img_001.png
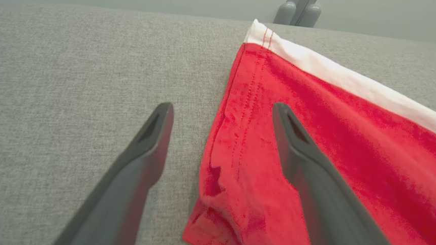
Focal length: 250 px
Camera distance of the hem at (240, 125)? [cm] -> 16.2 cm
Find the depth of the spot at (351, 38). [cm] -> 29.3 cm
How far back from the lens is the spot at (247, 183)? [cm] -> 13.9 cm
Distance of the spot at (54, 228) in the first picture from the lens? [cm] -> 12.2 cm
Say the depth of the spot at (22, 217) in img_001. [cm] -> 12.2 cm
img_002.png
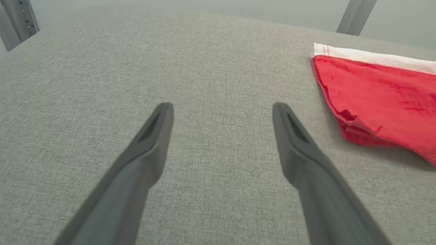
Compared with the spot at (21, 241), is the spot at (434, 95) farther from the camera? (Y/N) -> Y
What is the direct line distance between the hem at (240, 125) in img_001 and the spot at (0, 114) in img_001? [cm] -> 15.0 cm
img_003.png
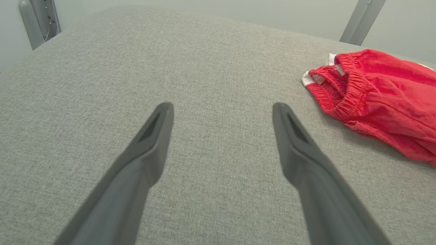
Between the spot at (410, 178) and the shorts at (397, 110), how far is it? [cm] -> 6.7 cm
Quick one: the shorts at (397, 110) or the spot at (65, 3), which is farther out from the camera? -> The spot at (65, 3)
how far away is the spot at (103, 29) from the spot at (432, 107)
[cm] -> 43.1 cm
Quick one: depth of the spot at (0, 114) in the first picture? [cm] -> 14.6 cm
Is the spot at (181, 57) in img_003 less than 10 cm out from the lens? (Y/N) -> N
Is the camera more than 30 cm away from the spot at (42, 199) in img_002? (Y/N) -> N
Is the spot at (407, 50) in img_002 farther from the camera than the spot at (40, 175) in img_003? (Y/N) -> Y
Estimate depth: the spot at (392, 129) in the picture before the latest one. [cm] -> 21.4 cm
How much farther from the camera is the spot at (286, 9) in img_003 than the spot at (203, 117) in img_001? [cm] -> 54.9 cm
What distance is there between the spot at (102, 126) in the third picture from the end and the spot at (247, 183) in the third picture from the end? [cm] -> 9.5 cm
